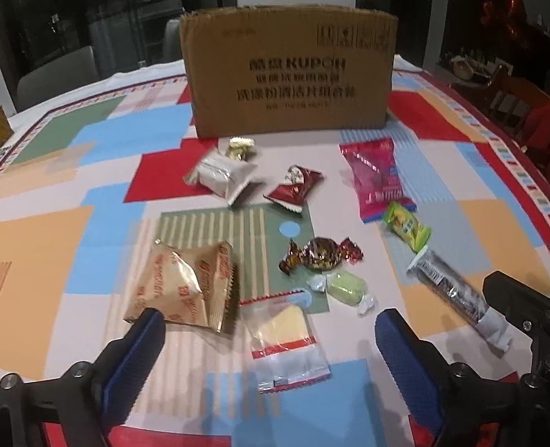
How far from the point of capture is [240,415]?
137 mm

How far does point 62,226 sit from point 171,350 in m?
0.196

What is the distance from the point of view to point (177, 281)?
16.3 cm

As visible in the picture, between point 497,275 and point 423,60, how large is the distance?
303.2 cm

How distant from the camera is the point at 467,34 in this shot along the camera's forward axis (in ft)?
5.539

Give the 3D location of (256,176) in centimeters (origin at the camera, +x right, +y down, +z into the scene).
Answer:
(-1.8, -4.6, 28.1)

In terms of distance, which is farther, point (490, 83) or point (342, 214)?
point (490, 83)

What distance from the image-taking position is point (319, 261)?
7.78 inches

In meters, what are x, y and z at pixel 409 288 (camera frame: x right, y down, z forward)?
(0.101, 0.047, 0.193)

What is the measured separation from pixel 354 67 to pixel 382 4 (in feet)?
11.934

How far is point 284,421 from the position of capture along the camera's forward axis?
13.4 cm

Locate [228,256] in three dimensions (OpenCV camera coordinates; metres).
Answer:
(-0.032, 0.022, 0.194)

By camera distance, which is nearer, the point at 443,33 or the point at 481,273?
the point at 481,273

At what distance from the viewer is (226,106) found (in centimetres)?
29.6

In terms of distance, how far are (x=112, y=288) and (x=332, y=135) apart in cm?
28.5

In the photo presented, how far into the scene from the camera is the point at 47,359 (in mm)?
149

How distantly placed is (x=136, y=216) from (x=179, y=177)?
6.3 cm

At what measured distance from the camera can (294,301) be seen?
186 mm

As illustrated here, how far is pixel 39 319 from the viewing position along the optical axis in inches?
6.77

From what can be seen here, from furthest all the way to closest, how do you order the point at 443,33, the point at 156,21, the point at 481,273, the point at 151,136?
the point at 156,21
the point at 443,33
the point at 151,136
the point at 481,273

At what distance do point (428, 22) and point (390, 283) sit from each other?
2.976 m

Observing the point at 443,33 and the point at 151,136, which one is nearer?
the point at 151,136

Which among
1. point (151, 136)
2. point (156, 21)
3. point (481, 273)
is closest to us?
point (481, 273)
